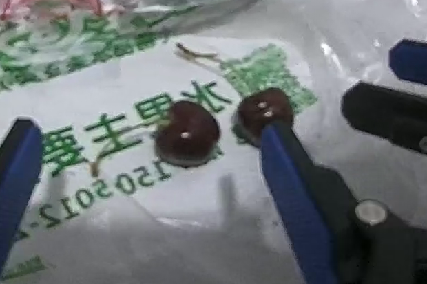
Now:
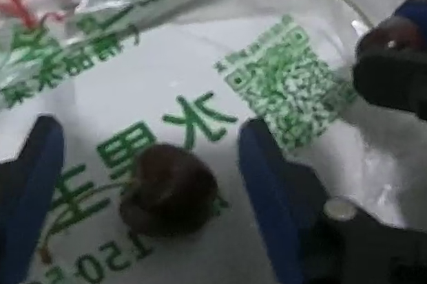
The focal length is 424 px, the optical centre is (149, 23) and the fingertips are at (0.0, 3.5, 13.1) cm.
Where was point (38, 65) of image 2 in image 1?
[101, 45]
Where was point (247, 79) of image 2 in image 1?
[240, 78]
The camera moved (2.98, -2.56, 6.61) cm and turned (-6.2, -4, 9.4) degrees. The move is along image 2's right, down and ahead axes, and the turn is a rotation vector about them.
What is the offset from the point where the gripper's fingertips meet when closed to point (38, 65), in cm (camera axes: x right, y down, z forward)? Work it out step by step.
Same point in image 1: (101, 45)
Lens distortion: small
Corrected for the turn = (101, 45) rotated by (6.2, 4, -9.4) degrees = (131, 4)
Disparity in x = 131 - 38 = 93 px
Pixels from centre = 131 - 149 = -18 px
Depth = (focal length * move right - pixels from centre * move ahead) / disparity = (424 * 2.98 - (-18) * 6.61) / 93 = (1263.52 - (-118.98)) / 93 = 1382.5 / 93 = 14.9 cm
Right of the camera = (x - centre x) * depth / focal length = (38 - 149) * 14.9 / 424 = -3.9 cm
Down from the camera = (y - centre y) * depth / focal length = (65 - 23) * 14.9 / 424 = 1.5 cm
Offset = (right, down, depth) - fingertips = (-3.9, 1.5, 14.9) - (0.0, 3.5, 13.1) = (-3.9, -2.0, 1.8) cm
Between the fingers? no
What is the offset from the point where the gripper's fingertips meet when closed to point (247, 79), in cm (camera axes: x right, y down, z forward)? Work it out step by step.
Same point in image 1: (240, 78)
Lens distortion: small
Corrected for the turn = (240, 78) rotated by (6.2, 4, -9.4) degrees = (275, 14)
Disparity in y = 14 - 79 = -65 px
Pixels from centre = 14 - 23 = -9 px
Depth = (focal length * move down - pixels from centre * move ahead) / disparity = (424 * (-2.56) - (-9) * 6.61) / (-65) = (-1085.44 - (-59.49)) / (-65) = -1025.95 / (-65) = 15.8 cm
Right of the camera = (x - centre x) * depth / focal length = (247 - 149) * 15.8 / 424 = 3.7 cm
Down from the camera = (y - centre y) * depth / focal length = (79 - 23) * 15.8 / 424 = 2.1 cm
Offset = (right, down, depth) - fingertips = (3.7, 2.1, 15.8) - (0.0, 3.5, 13.1) = (3.7, -1.4, 2.7) cm
Between the fingers? no
